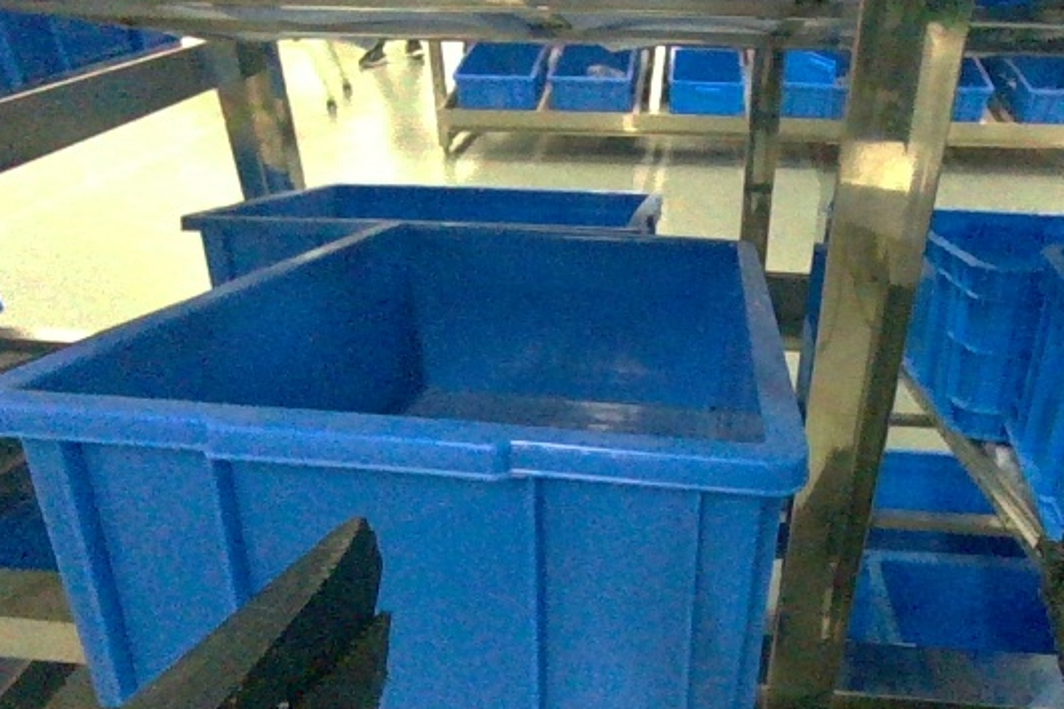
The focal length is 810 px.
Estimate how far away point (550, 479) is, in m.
0.321
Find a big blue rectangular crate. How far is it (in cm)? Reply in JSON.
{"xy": [421, 469], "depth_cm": 31.6}
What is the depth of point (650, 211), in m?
0.955
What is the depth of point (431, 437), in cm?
31.5
